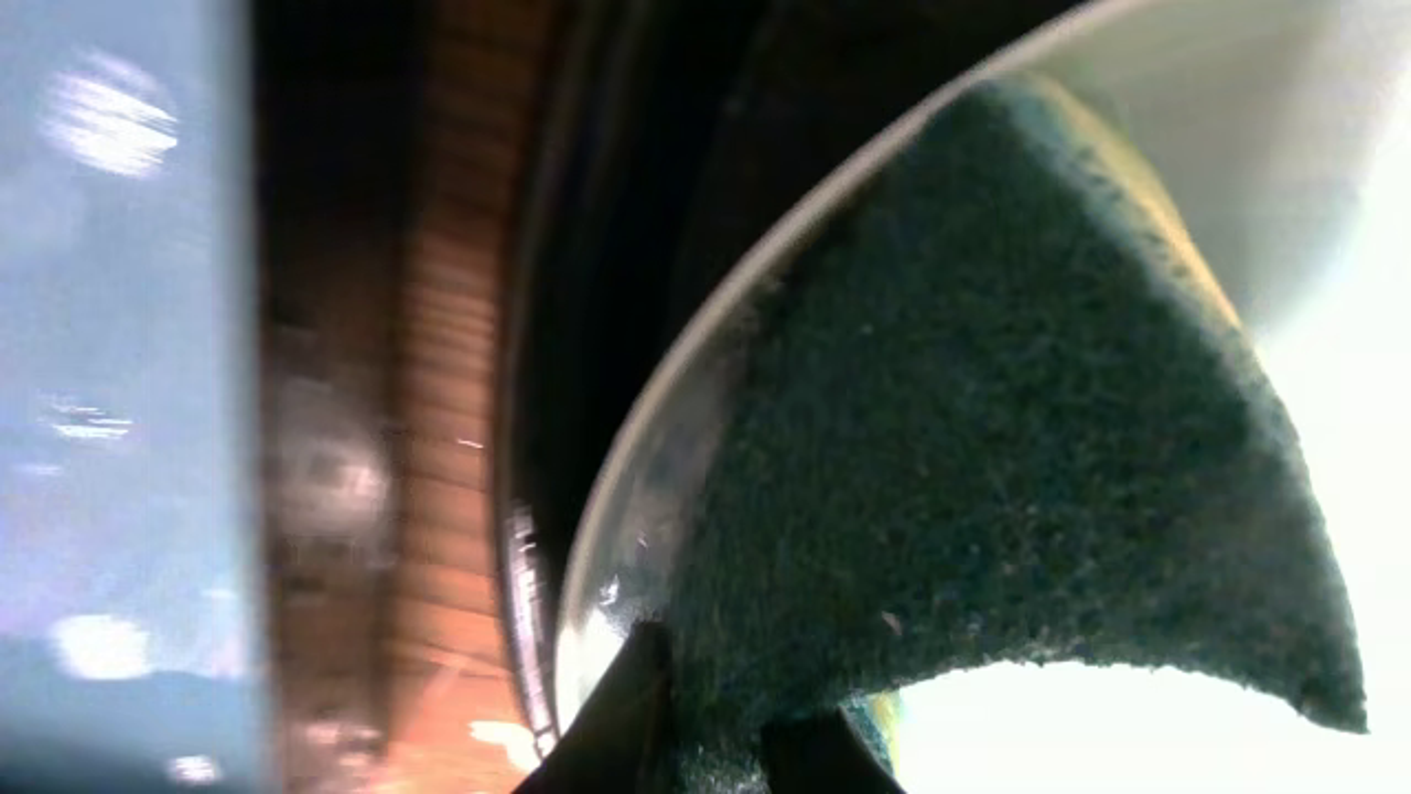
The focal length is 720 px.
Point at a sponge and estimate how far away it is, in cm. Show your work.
Location: (1006, 488)
Edge pixels: (966, 93), (1014, 660)
Apparent size = sqrt((1014 - 966)^2 + (660 - 93)^2) = 569 px
Real size: about 6.1 cm
Depth = focal length * real size / apparent size = 720 * 6.1 / 569 = 7.7 cm
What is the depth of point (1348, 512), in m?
0.097
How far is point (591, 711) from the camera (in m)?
0.067
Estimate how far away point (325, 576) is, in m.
0.110
